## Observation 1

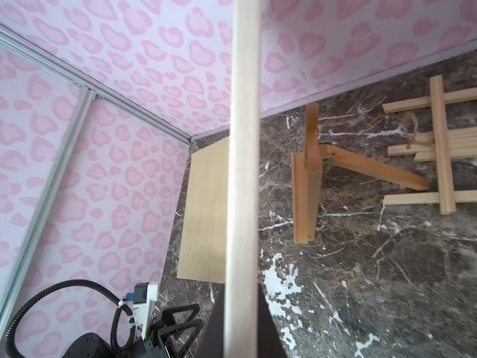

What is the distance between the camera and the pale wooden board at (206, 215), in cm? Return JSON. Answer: {"value_cm": 67.7}
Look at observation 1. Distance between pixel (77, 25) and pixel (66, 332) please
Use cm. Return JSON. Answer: {"value_cm": 81.3}
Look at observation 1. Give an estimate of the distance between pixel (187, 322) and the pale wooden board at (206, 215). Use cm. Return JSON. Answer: {"value_cm": 32.8}
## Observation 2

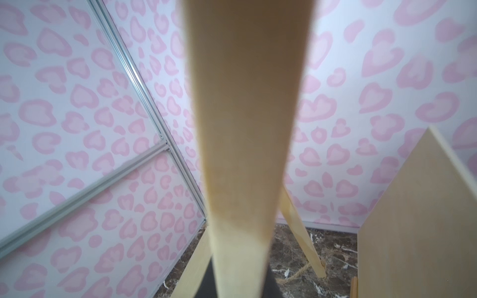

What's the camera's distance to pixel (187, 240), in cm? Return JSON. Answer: {"value_cm": 80.1}
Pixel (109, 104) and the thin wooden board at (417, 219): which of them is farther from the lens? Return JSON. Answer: {"value": "pixel (109, 104)"}
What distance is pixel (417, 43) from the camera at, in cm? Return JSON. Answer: {"value_cm": 31.0}
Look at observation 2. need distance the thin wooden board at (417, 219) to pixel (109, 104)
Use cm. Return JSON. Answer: {"value_cm": 84.1}
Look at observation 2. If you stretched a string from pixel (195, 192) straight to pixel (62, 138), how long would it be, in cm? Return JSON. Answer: {"value_cm": 51.5}
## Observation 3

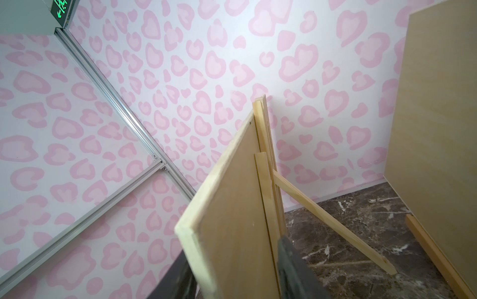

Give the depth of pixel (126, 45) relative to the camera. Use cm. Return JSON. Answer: {"value_cm": 57.0}
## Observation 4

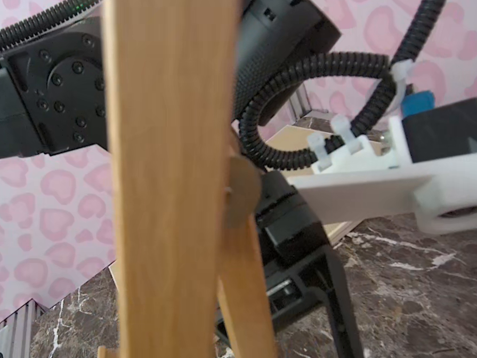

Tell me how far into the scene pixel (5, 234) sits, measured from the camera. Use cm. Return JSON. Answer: {"value_cm": 65.4}
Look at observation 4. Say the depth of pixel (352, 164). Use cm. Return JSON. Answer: {"value_cm": 19.4}
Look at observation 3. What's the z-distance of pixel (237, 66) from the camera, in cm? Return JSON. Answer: {"value_cm": 48.7}
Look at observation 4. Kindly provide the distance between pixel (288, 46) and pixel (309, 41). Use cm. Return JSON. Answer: {"value_cm": 1.0}
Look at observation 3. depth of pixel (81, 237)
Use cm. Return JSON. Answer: {"value_cm": 45.3}
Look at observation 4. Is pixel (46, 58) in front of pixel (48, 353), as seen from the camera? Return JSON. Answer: {"value": true}
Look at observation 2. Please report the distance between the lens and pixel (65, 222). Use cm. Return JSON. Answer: {"value_cm": 48.0}
